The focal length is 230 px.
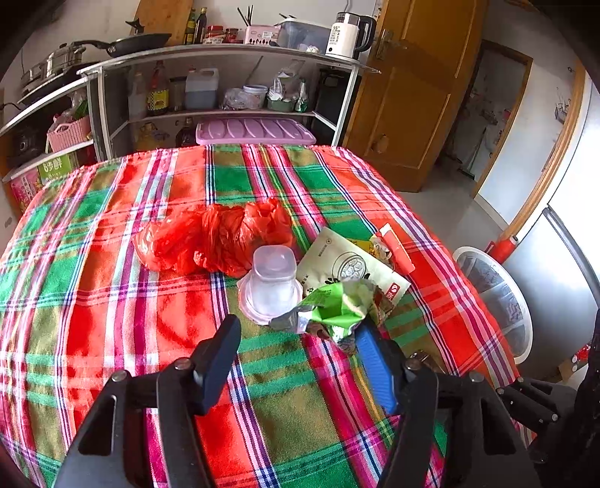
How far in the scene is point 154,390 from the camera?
0.202 ft

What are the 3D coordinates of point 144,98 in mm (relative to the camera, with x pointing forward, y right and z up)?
(683, -691, 723)

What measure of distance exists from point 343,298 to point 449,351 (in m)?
0.135

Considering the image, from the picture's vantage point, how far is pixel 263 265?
0.127 meters

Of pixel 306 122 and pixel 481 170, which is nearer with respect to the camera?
pixel 306 122

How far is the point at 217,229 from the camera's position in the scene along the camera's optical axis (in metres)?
0.135

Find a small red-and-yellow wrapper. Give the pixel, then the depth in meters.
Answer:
(393,246), 0.192 meters

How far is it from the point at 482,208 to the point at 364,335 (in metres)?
2.705

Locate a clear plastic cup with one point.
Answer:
(270,285)

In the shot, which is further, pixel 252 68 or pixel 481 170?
pixel 481 170

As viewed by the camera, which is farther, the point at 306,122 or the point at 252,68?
the point at 306,122

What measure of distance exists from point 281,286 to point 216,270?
0.051 meters

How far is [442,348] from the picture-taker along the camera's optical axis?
153 millimetres

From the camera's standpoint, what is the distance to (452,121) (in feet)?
3.521

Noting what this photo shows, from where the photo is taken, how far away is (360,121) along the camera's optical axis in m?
0.992

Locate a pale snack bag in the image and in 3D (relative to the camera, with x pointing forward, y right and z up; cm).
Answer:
(337, 263), at (17.3, 3.1, -0.4)

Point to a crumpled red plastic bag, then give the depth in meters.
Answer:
(210, 240), 0.132 meters

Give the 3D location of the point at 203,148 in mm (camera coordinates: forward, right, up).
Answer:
(281, -131, 156)

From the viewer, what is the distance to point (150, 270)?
154 millimetres

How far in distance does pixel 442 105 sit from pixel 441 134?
0.742 ft

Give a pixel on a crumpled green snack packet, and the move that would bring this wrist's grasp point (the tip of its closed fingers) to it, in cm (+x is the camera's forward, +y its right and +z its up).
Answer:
(337,303), offset (-2.9, 1.9, 1.5)

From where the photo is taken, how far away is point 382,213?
263mm
